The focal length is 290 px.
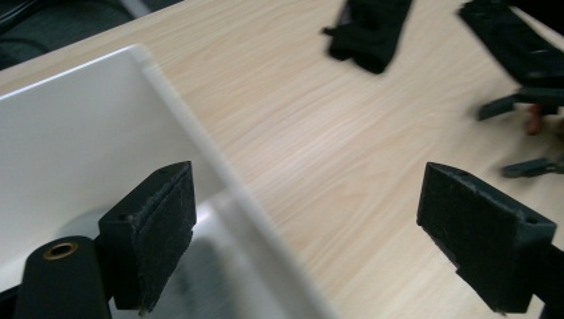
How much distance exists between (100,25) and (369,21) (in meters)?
1.316

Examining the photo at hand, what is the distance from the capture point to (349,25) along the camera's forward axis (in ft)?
1.272

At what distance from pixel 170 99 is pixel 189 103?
0.173 m

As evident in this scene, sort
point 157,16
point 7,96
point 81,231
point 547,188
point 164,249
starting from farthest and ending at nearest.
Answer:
point 157,16 → point 547,188 → point 81,231 → point 7,96 → point 164,249

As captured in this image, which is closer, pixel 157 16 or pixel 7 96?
pixel 7 96

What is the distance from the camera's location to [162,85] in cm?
17.1

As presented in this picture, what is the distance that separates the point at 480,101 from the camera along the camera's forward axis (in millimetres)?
375

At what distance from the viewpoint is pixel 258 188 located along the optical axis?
0.964 ft

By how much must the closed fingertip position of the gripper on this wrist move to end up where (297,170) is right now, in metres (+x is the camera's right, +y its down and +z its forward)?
(0.006, 0.004, 0.192)

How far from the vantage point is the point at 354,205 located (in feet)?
0.967

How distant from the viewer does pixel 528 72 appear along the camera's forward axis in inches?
15.35

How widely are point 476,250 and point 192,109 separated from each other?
12.12 inches

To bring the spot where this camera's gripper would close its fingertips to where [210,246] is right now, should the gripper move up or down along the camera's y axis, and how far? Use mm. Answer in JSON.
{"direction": "down", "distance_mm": 72}

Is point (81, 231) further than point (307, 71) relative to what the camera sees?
No

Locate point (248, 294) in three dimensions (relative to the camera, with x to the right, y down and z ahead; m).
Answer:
(-0.029, 0.116, 0.248)

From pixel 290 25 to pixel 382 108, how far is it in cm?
17.6

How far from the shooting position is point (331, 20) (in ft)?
1.377

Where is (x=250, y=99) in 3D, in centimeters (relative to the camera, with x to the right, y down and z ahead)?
(-3.7, -7.2, 34.2)

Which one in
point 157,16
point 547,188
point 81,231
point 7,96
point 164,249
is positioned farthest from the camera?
point 157,16

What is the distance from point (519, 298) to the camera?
0.064m

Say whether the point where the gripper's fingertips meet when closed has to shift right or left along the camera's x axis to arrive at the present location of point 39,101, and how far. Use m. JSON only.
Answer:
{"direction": "left", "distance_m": 0.140}

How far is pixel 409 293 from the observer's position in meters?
0.263

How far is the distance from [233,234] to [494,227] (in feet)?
0.751

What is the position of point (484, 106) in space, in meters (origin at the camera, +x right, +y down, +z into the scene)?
(0.242, -0.063, 0.342)

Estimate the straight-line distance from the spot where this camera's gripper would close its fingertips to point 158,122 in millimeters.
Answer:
149

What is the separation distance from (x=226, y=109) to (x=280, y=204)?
4.99 inches
